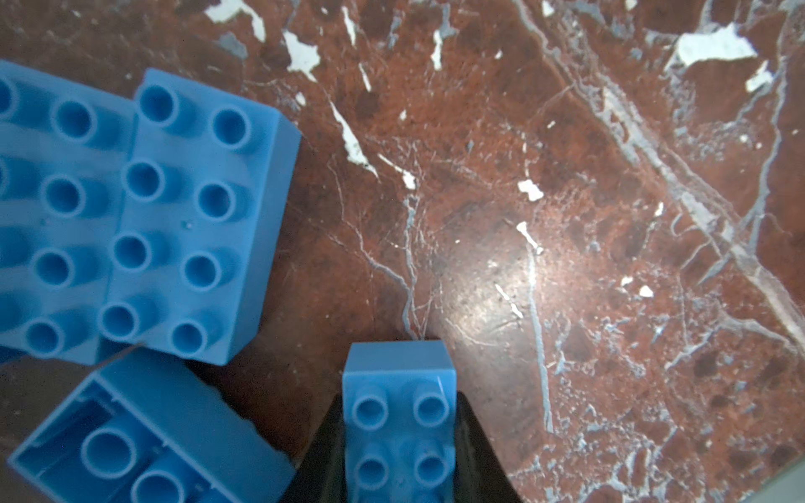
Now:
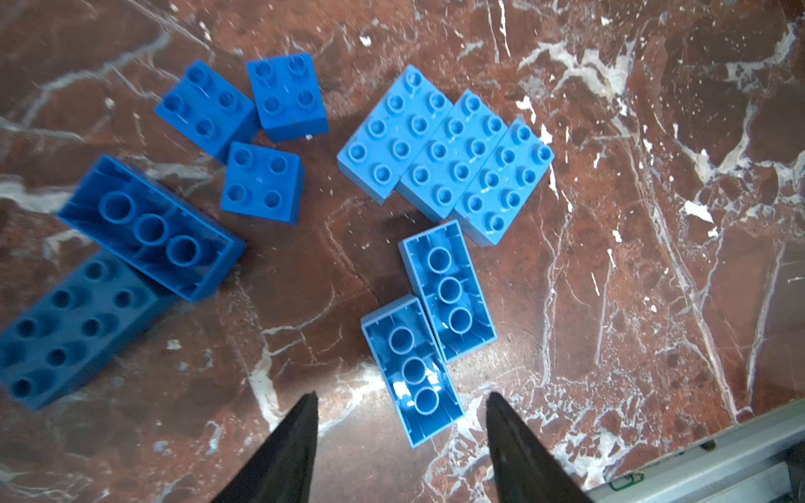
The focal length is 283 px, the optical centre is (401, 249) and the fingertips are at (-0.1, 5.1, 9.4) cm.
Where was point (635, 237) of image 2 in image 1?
[573, 173]
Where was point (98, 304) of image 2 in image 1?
out of view
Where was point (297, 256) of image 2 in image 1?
out of view
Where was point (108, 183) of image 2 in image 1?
out of view
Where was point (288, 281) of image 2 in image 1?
out of view
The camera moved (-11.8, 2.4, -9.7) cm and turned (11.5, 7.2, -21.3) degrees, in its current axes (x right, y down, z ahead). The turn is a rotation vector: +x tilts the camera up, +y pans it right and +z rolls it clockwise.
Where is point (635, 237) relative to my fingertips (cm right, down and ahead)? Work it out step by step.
Match in image 1: (573, 173)
Lens distortion: small
With the camera's turn undone = (573, 173) rotated by (-11.5, -7.2, 21.3) degrees = (531, 289)
Disparity in x = 531 - 635 = -104 px
Pixels from centre = 531 - 401 = 130 px
Depth = (focal length × move right - pixels from centre × move ahead) / disparity = (283 × (-11.8) - 130 × (-9.7)) / (-104) = (-3339.4 - (-1261)) / (-104) = -2078.4 / (-104) = 20.0 cm
Right of the camera = (x - centre x) × depth / focal length = (635 - 401) × 20.0 / 283 = 16.5 cm
Down from the camera = (y - centre y) × depth / focal length = (237 - 249) × 20.0 / 283 = -0.8 cm
Offset = (right, down, depth) - fingertips = (16.5, -0.8, 20.0) - (-0.1, 5.1, 9.4) = (16.6, -5.9, 10.6) cm
Between the fingers? no
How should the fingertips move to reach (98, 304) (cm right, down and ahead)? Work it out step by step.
Match in image 1: out of view, so can't triangulate
Estimated depth ≈ 12.4 cm
Right of the camera = (x - centre x) × depth / focal length = (98 - 401) × 12.4 / 283 = -13.3 cm
Down from the camera = (y - centre y) × depth / focal length = (304 - 249) × 12.4 / 283 = 2.4 cm
Offset = (right, down, depth) - fingertips = (-13.3, 2.4, 12.4) - (-0.1, 5.1, 9.4) = (-13.2, -2.7, 3.0) cm
Between the fingers? no
